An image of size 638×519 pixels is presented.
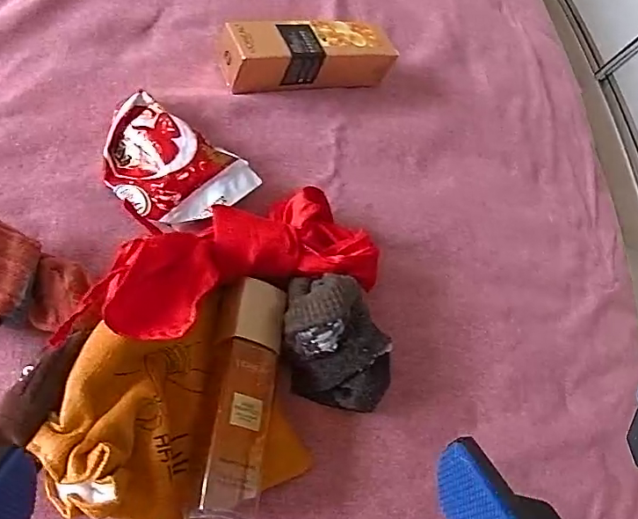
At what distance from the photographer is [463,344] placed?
35.1cm

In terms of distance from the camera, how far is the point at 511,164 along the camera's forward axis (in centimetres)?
45.4

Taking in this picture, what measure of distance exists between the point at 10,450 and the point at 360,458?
22.4cm

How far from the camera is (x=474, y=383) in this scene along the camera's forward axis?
344mm

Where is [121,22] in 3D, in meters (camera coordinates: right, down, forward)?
(-0.132, -0.170, 0.337)

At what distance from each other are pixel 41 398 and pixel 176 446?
6.3cm

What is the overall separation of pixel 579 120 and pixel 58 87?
1.750ft

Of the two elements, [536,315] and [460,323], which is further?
[536,315]

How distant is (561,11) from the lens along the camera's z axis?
174.6 centimetres

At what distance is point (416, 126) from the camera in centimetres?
41.2

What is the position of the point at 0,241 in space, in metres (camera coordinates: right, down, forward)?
(-0.142, -0.010, 0.214)

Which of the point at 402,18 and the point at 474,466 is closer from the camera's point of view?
the point at 474,466

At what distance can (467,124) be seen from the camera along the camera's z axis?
17.53 inches

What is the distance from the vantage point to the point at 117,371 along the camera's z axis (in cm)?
21.3

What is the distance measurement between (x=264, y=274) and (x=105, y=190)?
10.4cm

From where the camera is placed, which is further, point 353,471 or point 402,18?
point 402,18

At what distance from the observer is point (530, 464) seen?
0.340 m

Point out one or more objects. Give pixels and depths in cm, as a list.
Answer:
- brown sock [20,405]: 18.6 cm
- grey sock [337,343]: 26.5 cm
- tan bottle [243,400]: 23.6 cm
- mustard drawstring pouch [139,417]: 21.5 cm
- orange carton [306,54]: 34.3 cm
- red cloth [235,262]: 26.4 cm
